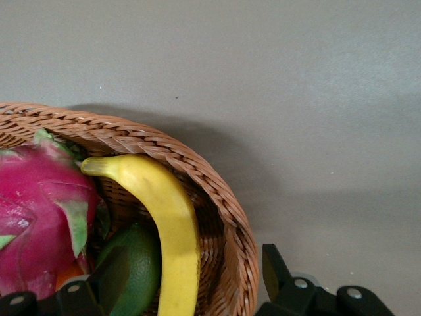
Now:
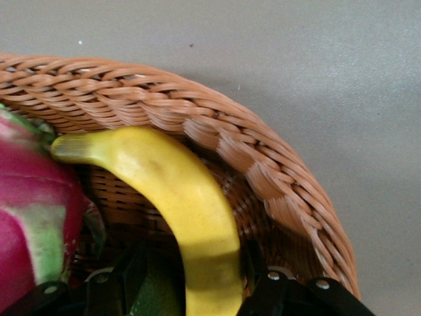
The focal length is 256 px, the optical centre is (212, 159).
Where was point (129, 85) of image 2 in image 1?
[133, 135]
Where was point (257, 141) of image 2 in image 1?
[203, 175]
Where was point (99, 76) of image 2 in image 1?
[115, 127]
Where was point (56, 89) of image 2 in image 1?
[87, 131]
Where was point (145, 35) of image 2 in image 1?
[146, 87]
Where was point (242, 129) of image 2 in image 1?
[196, 167]
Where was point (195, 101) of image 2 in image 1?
[170, 149]
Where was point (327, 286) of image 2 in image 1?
on the gripper
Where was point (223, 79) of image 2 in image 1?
[196, 122]
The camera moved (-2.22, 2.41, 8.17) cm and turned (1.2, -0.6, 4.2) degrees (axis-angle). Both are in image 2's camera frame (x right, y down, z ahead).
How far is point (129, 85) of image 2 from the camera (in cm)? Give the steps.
Match in image 1: (133, 135)
Lens distortion: small
Without the rotation = (133, 135) rotated by (-1.2, 0.6, -4.2) degrees = (135, 146)
Disparity in y = 146 − 85 = 61 px
Pixels from centre = 146 − 159 = -13 px
Depth = (focal length × move down − pixels from centre × move ahead) ÷ disparity = (256 × 2.41 − (-13) × 8.17) ÷ 61 = (616.96 − (-106.21)) ÷ 61 = 723.17 ÷ 61 = 11.9 cm
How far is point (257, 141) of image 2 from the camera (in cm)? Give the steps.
Match in image 1: (203, 175)
Lens distortion: small
Without the rotation = (203, 175) rotated by (-1.2, 0.6, -4.2) degrees = (207, 181)
Disparity in x = 207 − 257 = -50 px
Pixels from centre = 207 − 212 = -5 px
Depth = (focal length × move right − pixels from centre × move ahead) ÷ disparity = (256 × (-2.22) − (-5) × 8.17) ÷ (-50) = (-568.32 − (-40.85)) ÷ (-50) = -527.47 ÷ (-50) = 10.5 cm
